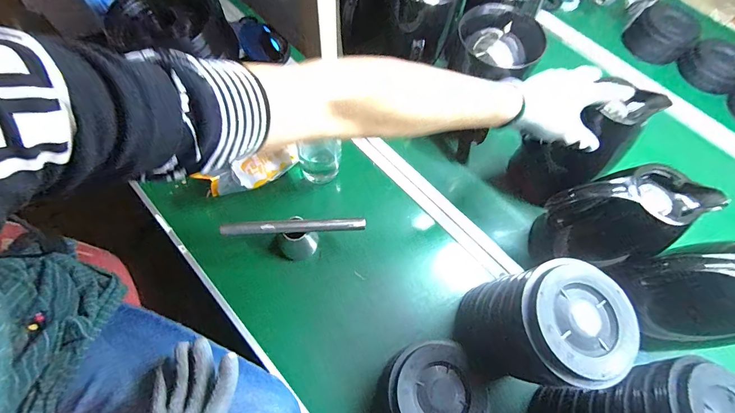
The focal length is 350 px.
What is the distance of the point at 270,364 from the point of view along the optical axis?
47.6 cm

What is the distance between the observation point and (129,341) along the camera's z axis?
440mm

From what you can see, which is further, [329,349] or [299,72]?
[329,349]

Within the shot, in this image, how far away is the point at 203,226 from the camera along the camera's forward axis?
1.844 ft

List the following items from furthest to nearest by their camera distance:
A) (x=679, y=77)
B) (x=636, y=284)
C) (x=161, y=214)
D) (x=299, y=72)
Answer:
1. (x=679, y=77)
2. (x=161, y=214)
3. (x=636, y=284)
4. (x=299, y=72)

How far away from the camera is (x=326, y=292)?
53.0 cm

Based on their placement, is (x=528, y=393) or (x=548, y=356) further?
(x=528, y=393)

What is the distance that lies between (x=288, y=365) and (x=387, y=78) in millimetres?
405

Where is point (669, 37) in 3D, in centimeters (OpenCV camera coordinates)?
(64.8, -36.3, 75.1)

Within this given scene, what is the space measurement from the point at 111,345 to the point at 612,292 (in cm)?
58.1

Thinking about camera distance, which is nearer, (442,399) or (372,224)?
(442,399)

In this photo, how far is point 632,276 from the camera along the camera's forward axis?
463 mm

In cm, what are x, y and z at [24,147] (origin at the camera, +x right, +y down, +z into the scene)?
(-15.1, -2.6, 15.4)

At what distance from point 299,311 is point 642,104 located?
0.56 metres

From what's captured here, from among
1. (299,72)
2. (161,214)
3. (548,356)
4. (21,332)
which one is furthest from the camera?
(161,214)

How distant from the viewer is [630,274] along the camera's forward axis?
0.46 m

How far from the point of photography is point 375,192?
1.994ft

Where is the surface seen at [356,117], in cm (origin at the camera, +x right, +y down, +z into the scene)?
(-0.9, -7.6, 30.1)

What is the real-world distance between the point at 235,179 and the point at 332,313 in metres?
0.26

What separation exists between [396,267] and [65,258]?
1.600ft

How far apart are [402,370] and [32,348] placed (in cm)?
41.6

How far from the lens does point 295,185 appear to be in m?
0.59

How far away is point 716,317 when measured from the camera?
1.367 ft
